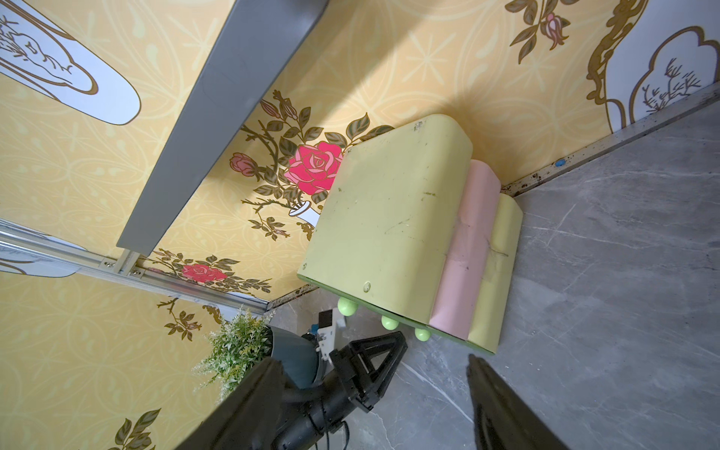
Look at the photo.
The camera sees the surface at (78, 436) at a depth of 54.2 centimeters.
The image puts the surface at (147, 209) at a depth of 26.5 centimeters.
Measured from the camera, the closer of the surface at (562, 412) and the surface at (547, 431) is the surface at (547, 431).
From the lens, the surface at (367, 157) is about 32.6 centimeters away.
